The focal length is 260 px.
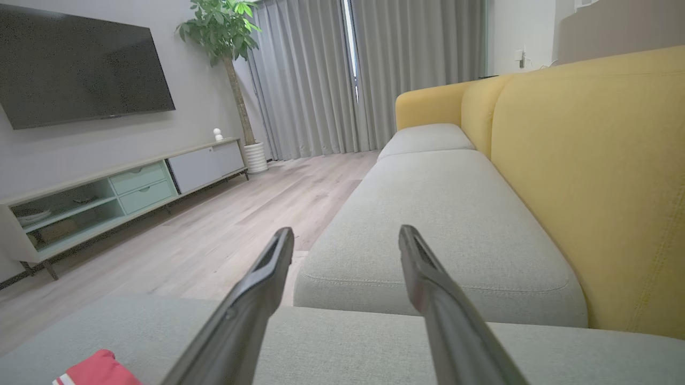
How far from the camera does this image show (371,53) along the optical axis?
3.15m

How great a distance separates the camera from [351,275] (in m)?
0.54

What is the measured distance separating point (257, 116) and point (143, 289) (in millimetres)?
3130

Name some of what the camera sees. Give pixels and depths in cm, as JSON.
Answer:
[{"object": "yellow backrest", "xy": [588, 161], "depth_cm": 45.9}, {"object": "TV cabinet", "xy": [123, 187], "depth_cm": 182.4}]

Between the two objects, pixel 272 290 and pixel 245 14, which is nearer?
pixel 272 290

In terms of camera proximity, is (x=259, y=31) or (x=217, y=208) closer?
(x=217, y=208)

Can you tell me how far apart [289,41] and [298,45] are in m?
0.13

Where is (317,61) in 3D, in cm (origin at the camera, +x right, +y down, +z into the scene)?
(-33.0, -195.9, 335.9)

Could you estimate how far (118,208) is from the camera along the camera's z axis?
1.82 m

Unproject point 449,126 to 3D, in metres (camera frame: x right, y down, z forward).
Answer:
(0.872, -0.711, 2.137)

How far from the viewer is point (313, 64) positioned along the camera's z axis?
11.115 feet

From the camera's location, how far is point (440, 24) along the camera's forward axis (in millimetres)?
2843

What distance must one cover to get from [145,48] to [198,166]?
1.07 metres

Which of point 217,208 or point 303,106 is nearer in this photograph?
point 217,208

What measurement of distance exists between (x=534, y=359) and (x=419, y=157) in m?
1.09

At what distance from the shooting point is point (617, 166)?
0.39 metres

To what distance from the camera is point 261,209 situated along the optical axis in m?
2.05

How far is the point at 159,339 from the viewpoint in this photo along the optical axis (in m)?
0.40
